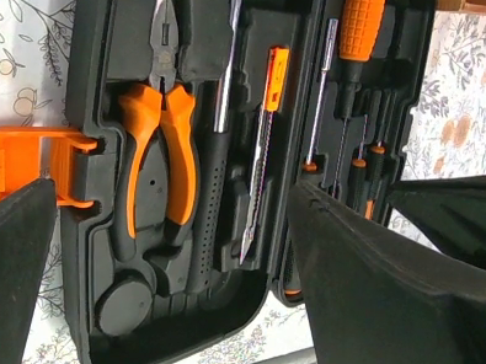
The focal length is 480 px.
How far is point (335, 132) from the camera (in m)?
0.34
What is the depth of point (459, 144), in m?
0.56
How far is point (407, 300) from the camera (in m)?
0.07
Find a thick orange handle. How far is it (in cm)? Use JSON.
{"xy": [180, 103], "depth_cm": 24.5}
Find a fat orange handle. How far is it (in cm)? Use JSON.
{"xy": [366, 1], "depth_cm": 32.0}
